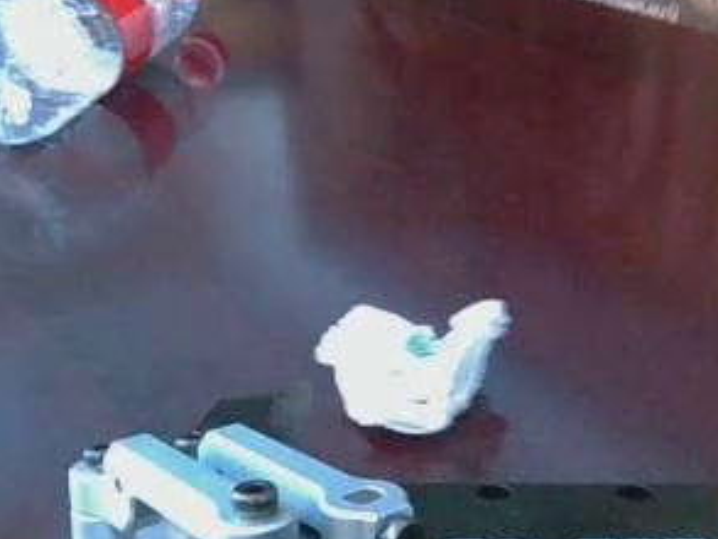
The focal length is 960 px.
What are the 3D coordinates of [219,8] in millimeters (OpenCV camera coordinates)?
(-89, -169, 624)

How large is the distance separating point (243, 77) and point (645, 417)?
32.2cm

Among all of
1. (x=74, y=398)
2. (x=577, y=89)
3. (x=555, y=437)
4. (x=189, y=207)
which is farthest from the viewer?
(x=577, y=89)

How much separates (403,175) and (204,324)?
4.60 inches

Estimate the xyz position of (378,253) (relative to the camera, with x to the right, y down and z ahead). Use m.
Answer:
(0.008, -0.006, 0.357)

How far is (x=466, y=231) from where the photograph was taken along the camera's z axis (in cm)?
36.4

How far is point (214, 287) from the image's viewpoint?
349mm

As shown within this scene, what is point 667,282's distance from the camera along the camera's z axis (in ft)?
1.053

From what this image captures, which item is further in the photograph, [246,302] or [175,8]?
[175,8]

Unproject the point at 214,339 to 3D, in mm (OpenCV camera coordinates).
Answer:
(-46, 22, 324)

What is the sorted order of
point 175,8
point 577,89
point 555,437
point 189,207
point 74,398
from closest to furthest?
point 555,437 → point 74,398 → point 189,207 → point 577,89 → point 175,8

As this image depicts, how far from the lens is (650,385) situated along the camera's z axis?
0.915 ft

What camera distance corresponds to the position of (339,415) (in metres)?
0.287

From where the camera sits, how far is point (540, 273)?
0.335 meters

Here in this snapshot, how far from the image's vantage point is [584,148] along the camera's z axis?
41.1 centimetres

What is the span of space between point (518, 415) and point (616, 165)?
15.9 cm

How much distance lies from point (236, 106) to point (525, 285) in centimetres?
21.1

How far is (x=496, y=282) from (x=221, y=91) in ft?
0.741

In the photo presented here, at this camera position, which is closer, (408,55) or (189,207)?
(189,207)

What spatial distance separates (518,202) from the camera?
378 mm

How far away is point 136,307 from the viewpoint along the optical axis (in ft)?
1.130
